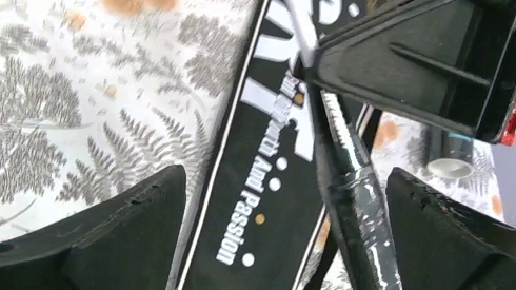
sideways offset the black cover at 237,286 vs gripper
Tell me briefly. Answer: Close to 44 mm to the left.
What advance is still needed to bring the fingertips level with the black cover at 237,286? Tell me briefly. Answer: The black cover at 237,286: 41 mm.
